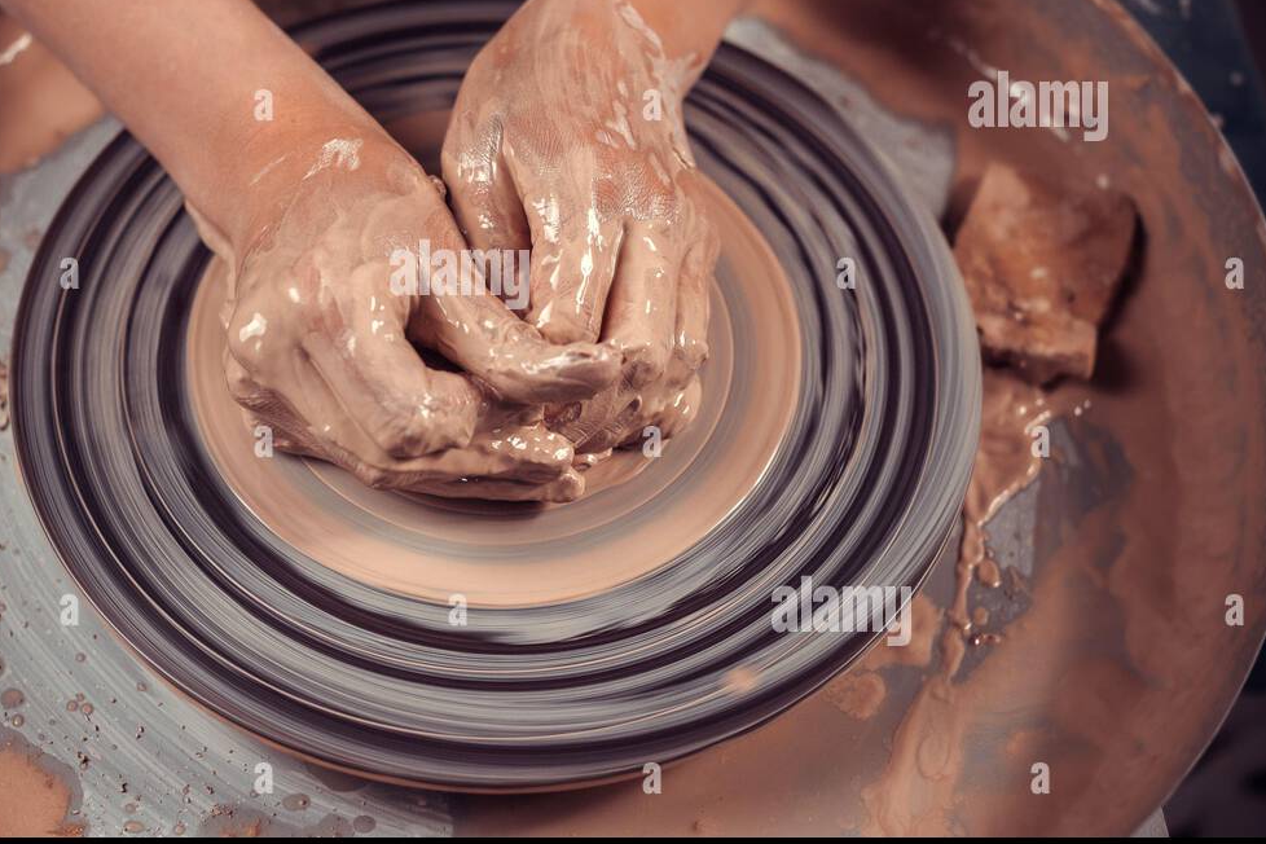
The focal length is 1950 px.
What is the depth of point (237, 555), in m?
0.64
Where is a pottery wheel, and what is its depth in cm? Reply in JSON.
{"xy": [510, 581], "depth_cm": 63.2}
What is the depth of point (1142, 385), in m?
0.69
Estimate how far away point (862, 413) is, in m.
0.66
